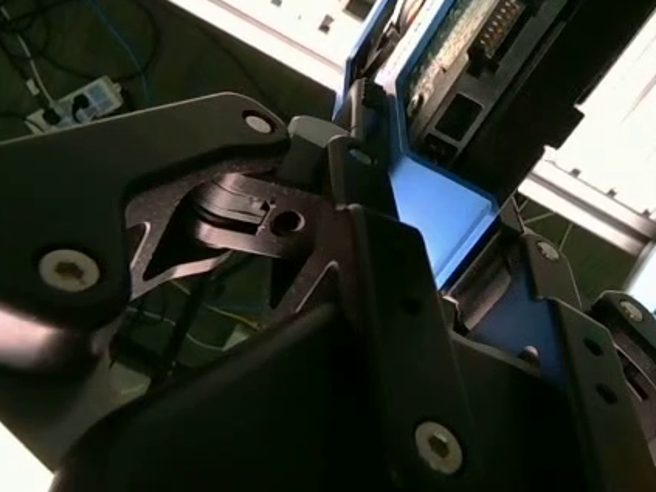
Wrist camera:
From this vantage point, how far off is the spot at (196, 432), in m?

0.065 metres

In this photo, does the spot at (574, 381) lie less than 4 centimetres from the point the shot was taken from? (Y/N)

N

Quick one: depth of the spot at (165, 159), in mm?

91 millimetres

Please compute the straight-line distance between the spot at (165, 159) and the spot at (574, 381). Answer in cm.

6.7 centimetres

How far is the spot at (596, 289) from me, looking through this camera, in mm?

1601 millimetres

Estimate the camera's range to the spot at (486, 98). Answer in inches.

4.8 inches

